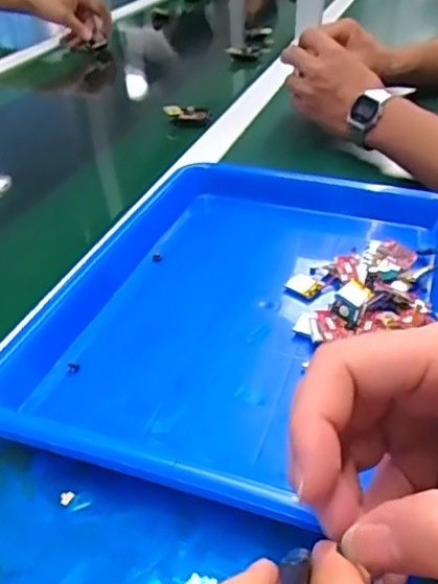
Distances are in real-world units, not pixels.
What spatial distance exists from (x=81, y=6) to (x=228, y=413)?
0.907 metres

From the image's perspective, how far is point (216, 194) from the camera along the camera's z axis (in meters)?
0.540

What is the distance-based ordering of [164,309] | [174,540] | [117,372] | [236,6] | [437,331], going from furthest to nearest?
[236,6]
[164,309]
[117,372]
[174,540]
[437,331]

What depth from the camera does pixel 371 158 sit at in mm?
634

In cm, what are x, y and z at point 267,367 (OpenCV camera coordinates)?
(2.9, 4.6, 36.1)

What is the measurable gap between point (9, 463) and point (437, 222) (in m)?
0.367

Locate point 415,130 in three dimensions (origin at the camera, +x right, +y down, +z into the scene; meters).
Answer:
(0.180, -0.149, 0.549)

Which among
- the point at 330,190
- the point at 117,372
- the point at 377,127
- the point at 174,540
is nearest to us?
the point at 174,540

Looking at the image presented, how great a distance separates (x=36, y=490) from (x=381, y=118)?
464mm

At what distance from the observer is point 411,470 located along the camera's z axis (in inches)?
8.63

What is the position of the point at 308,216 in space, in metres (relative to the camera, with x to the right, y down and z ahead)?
(0.078, -0.065, 0.517)

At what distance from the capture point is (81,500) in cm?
29.1

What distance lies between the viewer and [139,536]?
0.906 ft

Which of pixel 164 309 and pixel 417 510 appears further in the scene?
pixel 164 309

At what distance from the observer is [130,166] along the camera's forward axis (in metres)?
1.306

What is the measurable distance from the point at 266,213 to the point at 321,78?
177 mm

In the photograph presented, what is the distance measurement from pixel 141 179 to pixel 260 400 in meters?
1.077

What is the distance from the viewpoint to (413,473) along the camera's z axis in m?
0.220

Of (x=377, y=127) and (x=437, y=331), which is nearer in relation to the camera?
(x=437, y=331)

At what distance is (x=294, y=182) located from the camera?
20.29 inches

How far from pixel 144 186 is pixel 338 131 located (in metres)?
0.777

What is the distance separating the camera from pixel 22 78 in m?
1.115

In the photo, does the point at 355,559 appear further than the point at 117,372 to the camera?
No
